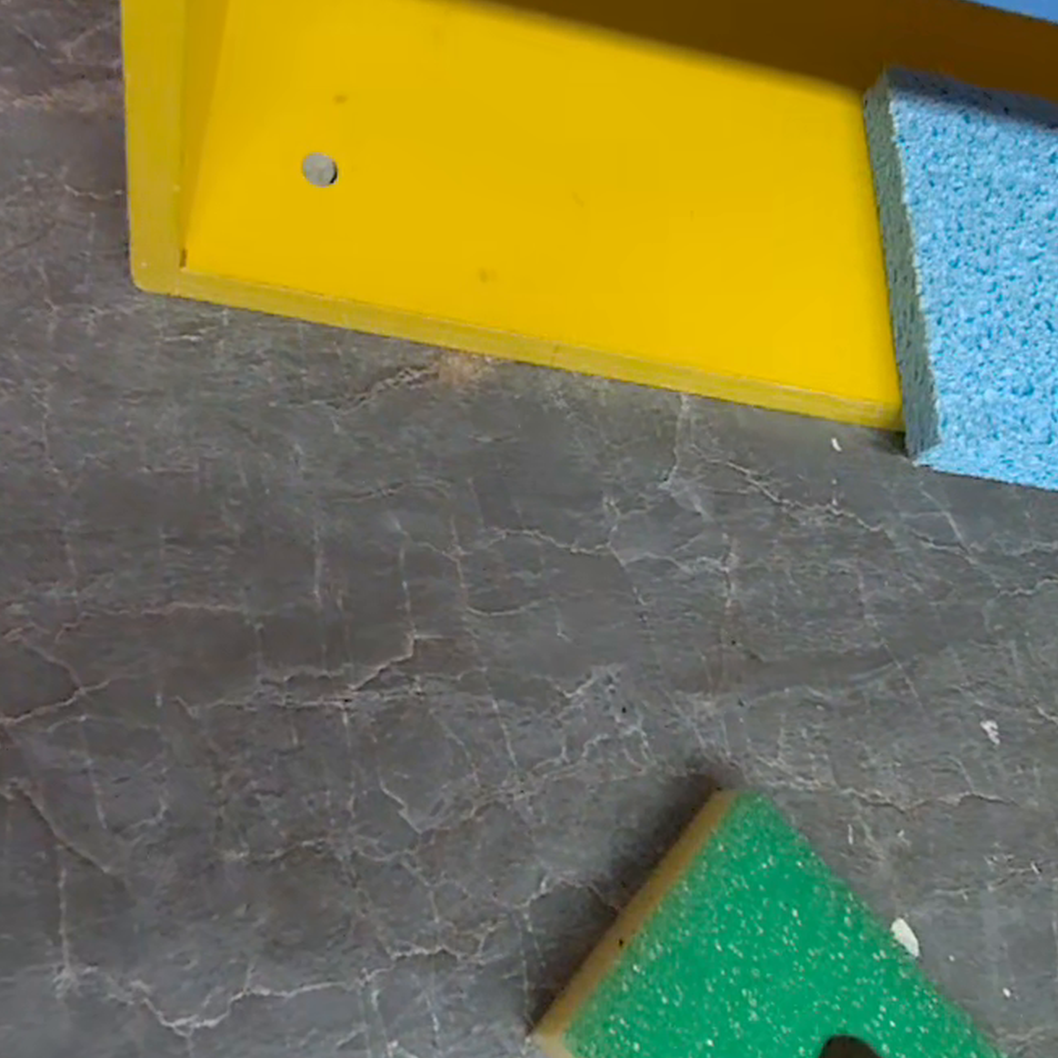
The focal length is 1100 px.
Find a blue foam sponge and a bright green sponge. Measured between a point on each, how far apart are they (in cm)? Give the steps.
Blue foam sponge: at (1031, 363), depth ≈ 29.7 cm
Bright green sponge: at (750, 964), depth ≈ 22.9 cm
Gap in the image plane ≈ 15.8 cm
Depth gap = 29.7 - 22.9 = 6.8 cm
Straight-line distance = √(gap in the image plane² + depth gap²) = √(15.8² + 6.8²) = 17.2 cm
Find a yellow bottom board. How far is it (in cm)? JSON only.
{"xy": [577, 88], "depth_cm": 31.8}
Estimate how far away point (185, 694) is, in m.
0.246
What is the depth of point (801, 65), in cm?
34.0
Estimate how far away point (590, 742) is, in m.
0.261
